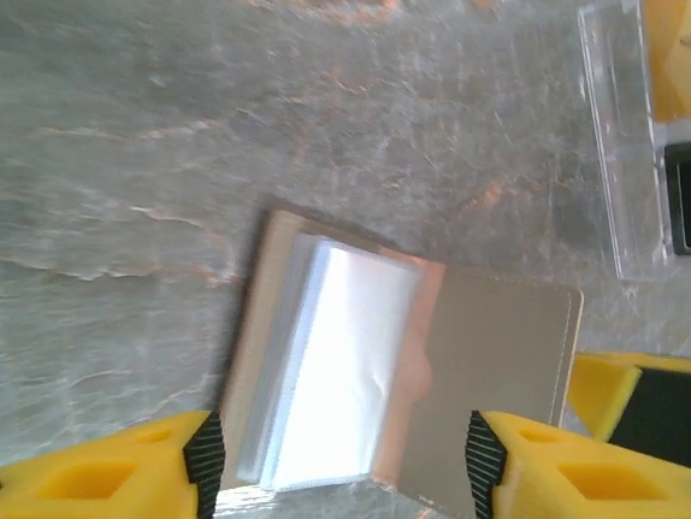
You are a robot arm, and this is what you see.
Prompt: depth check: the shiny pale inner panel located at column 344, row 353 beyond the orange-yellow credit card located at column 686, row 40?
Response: no

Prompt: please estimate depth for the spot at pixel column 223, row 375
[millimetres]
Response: 174 mm

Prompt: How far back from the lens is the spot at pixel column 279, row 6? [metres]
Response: 0.17 m

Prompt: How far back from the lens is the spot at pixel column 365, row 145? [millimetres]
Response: 205 mm

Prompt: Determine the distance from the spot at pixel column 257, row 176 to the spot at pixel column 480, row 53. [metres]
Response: 0.15 m

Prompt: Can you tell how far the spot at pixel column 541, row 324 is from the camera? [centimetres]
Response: 19 cm

